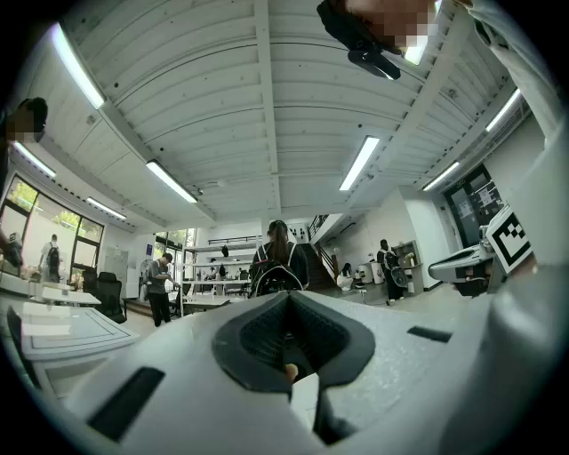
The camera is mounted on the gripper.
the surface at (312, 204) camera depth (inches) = 153.4
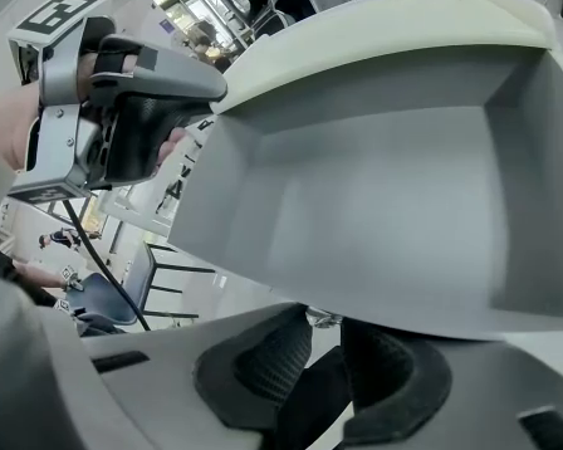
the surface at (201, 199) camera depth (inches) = 6.5
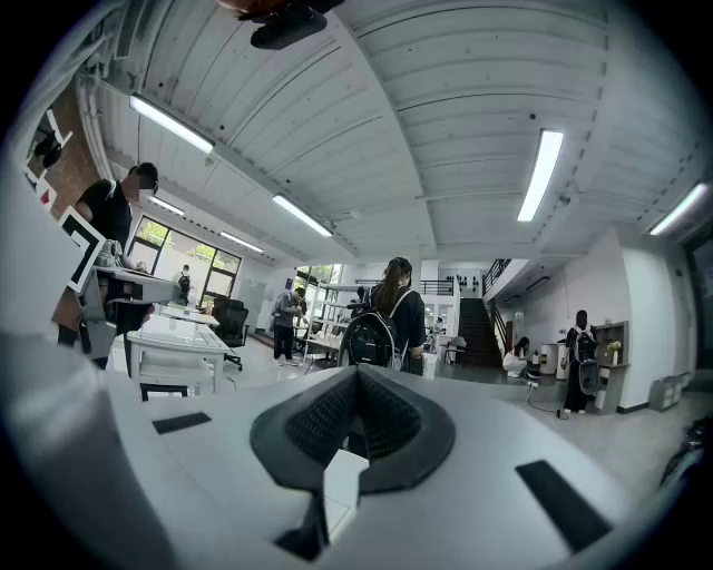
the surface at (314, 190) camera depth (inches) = 93.1
